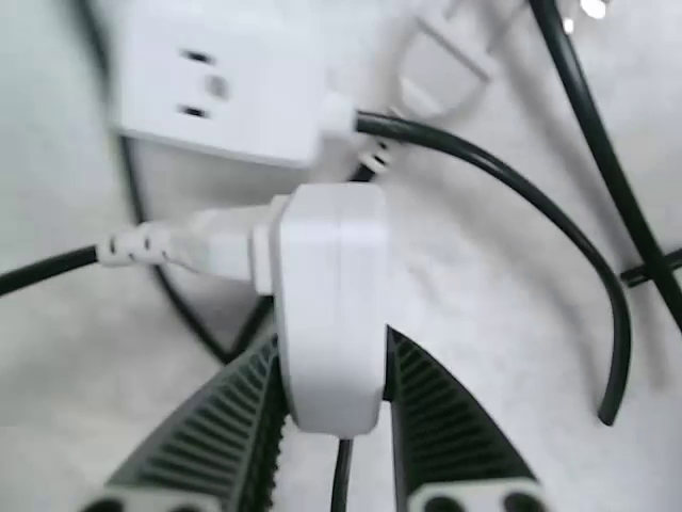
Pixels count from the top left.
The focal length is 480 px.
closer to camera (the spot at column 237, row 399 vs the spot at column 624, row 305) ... the spot at column 237, row 399
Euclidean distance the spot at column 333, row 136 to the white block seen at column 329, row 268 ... 2 inches
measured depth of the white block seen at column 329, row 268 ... 4 inches
